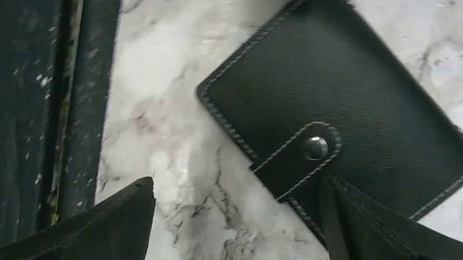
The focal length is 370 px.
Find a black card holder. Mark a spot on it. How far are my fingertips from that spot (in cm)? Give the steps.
Where the fingertips would meet: pixel (238, 187), depth ≈ 14.9 cm
Black card holder: pixel (313, 96), depth ≈ 15.2 cm
Ahead = object depth - fingertip depth = 15.2 - 14.9 = 0.3 cm
Right of the fingertips ≈ 3.1 cm
Down from the fingertips ≈ -3.7 cm
Total distance = sqrt(ahead^2 + right^2 + down^2) = sqrt(0.3^2 + 3.1^2 + (-3.7)^2) = 4.8 cm
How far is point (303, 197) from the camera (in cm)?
15.7
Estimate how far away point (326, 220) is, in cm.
14.9
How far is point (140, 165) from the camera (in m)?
0.187
